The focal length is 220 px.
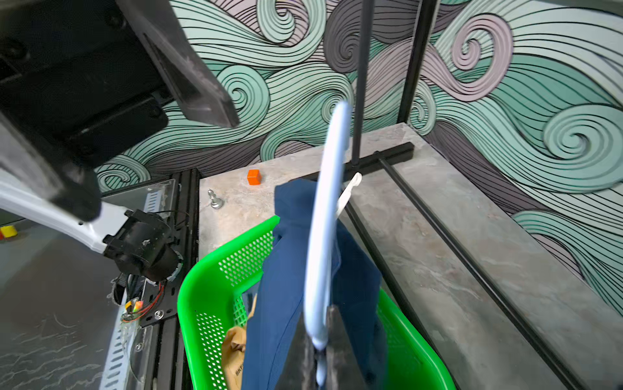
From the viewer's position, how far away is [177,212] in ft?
1.856

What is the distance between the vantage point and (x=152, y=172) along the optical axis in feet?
2.096

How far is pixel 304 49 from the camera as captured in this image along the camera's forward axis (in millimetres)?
552

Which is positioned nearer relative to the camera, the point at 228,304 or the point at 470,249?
the point at 228,304

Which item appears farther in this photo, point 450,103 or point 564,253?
point 450,103

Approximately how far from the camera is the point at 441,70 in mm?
623

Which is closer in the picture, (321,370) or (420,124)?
(321,370)

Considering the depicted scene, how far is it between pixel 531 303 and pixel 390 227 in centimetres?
27.9

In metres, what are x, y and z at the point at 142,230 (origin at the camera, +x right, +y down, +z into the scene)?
(-0.300, 0.060, 0.373)

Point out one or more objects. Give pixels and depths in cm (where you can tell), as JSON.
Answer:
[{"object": "orange cube", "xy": [254, 176], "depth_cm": 60.9}, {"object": "white clothespin", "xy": [348, 190]}]

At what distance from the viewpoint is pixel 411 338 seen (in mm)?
300

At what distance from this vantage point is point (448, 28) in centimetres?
56.9

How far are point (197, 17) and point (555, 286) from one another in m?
0.879

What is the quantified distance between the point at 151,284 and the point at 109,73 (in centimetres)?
46.2

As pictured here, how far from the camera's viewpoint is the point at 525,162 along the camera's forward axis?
0.484m

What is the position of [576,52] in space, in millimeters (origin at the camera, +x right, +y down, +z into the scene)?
(439, -222, 368)

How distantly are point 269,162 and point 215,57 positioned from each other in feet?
0.915

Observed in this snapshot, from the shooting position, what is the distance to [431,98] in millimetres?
682
